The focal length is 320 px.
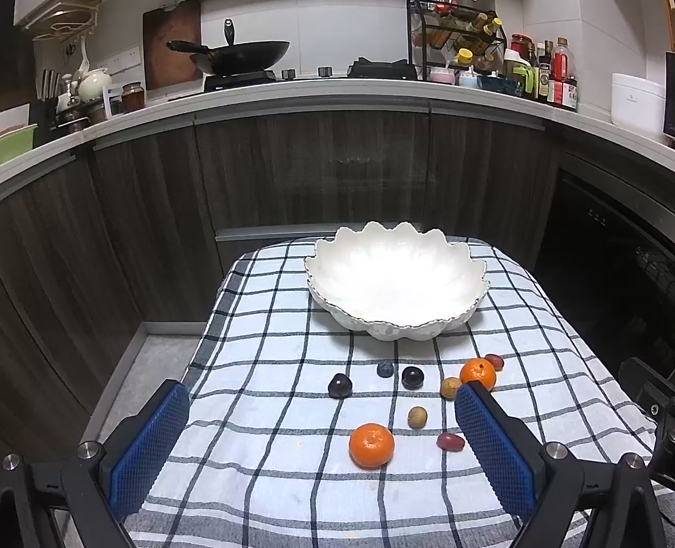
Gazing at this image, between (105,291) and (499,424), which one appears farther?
(105,291)

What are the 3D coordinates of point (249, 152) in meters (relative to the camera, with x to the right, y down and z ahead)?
(-0.218, -0.308, 0.751)

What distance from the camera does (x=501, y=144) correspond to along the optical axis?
0.741 m

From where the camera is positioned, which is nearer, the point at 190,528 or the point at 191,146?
the point at 190,528

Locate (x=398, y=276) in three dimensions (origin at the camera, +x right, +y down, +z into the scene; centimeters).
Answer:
(10.7, 0.5, 56.4)

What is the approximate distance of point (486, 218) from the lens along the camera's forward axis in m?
0.864

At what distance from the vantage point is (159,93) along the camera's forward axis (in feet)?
3.492

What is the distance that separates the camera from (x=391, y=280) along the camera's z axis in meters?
0.557

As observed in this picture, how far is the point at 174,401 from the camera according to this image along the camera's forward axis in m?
0.089

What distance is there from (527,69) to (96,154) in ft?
4.493

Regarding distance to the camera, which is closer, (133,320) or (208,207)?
(208,207)

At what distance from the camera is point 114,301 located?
0.867m

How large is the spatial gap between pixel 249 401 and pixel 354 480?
156 millimetres

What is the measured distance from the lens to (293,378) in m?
0.383

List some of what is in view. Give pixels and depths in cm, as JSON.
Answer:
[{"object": "orange", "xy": [371, 444], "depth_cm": 27.3}, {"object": "blueberry", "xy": [385, 369], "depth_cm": 38.3}]

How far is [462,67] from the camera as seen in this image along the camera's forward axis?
0.901m

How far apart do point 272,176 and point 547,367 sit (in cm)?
72.7

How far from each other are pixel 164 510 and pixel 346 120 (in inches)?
31.50
